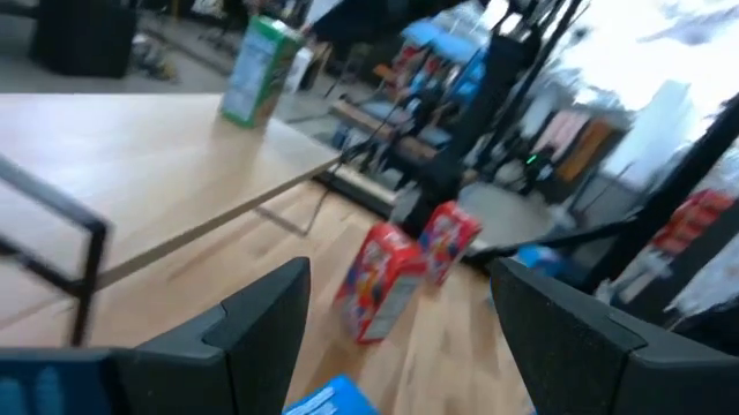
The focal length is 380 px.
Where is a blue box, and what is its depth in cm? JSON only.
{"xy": [348, 398], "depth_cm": 20.8}
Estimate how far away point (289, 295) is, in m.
0.09
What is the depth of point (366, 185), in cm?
94.1
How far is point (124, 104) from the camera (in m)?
0.36
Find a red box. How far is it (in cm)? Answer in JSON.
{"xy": [386, 274], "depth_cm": 40.9}
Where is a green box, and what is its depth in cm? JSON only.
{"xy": [273, 42], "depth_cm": 41.7}
